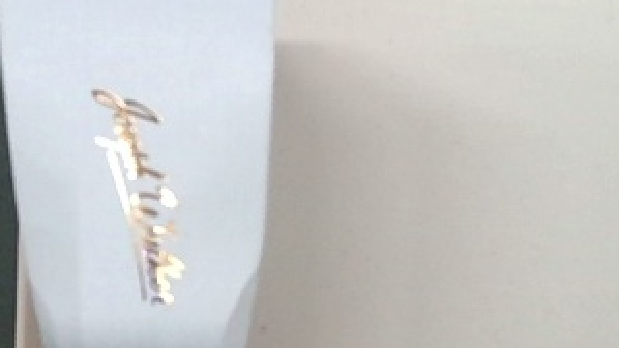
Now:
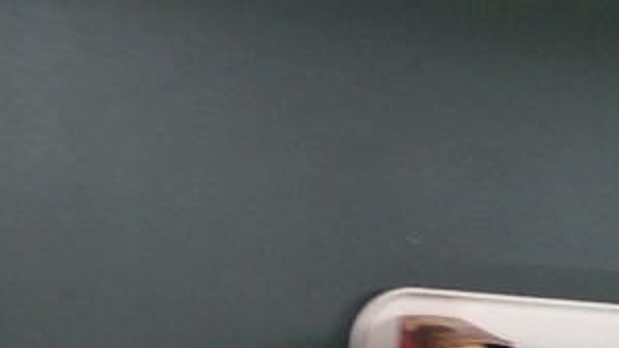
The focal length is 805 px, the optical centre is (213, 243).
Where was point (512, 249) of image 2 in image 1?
out of view
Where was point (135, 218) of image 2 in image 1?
out of view
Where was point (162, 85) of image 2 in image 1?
out of view
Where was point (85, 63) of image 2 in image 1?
out of view
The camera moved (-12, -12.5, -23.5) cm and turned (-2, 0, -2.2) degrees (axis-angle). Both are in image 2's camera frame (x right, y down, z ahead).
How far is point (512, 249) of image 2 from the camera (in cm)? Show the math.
In image 1: out of view, so can't triangulate
Estimated depth ≈ 48.5 cm
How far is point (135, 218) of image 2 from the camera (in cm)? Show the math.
In image 1: out of view, so can't triangulate
Estimated depth ≈ 47.7 cm
